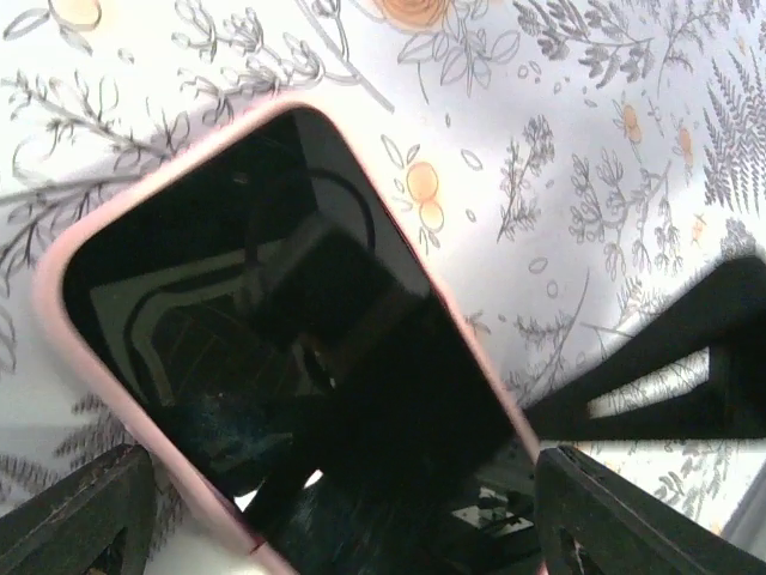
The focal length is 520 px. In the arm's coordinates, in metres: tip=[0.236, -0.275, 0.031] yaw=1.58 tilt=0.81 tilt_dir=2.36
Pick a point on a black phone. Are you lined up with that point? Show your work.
Black phone: pixel (305, 324)
Spot straight below the gripper: (297, 457)
Gap right in the picture ≈ 0.002 m
Gap up in the picture ≈ 0.028 m
Picture right, in the arm's axes = (cos(yaw), sin(yaw)) = (cos(1.58), sin(1.58)) = (-0.009, 1.000)
Picture up, in the arm's axes = (-sin(yaw), cos(yaw)) = (-1.000, -0.009)
Move = gap right × picture right + gap up × picture up = 0.002 × (-0.009, 1.000) + 0.028 × (-1.000, -0.009) = (-0.028, 0.002) m
New position = tip + move = (0.236, -0.275) + (-0.028, 0.002) = (0.208, -0.273) m
Distance to move = √((-0.028)² + 0.002²) = 0.028 m
Lined up (within 0.02 m)? 0.028 ≥ 0.02, so no
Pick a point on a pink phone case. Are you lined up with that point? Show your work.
Pink phone case: pixel (54, 282)
Spot straight below the gripper: (297, 457)
Gap right in the picture ≈ -0.046 m
Gap up in the picture ≈ 0.034 m
Picture right, in the arm's axes = (cos(yaw), sin(yaw)) = (cos(1.58), sin(1.58)) = (-0.009, 1.000)
Picture up, in the arm's axes = (-sin(yaw), cos(yaw)) = (-1.000, -0.009)
Move = gap right × picture right + gap up × picture up = -0.046 × (-0.009, 1.000) + 0.034 × (-1.000, -0.009) = (-0.034, -0.046) m
New position = tip + move = (0.236, -0.275) + (-0.034, -0.046) = (0.202, -0.321) m
Distance to move = √((-0.034)² + (-0.046)²) = 0.057 m
Lined up (within 0.02 m)? 0.057 ≥ 0.02, so no
